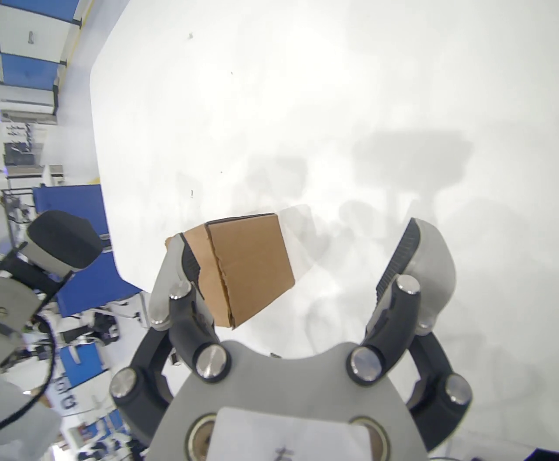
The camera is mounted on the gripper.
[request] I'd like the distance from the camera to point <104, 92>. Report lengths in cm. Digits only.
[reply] 48.7
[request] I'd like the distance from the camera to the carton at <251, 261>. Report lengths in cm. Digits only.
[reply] 17.6
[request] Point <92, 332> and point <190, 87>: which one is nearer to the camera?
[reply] point <190, 87>
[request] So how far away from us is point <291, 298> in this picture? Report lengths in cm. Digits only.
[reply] 22.4
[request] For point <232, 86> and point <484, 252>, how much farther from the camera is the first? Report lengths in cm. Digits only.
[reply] 10.2
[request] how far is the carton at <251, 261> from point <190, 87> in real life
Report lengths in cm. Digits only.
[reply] 25.8
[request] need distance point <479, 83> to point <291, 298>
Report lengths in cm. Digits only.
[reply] 22.4
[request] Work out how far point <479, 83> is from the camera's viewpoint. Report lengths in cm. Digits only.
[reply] 11.6
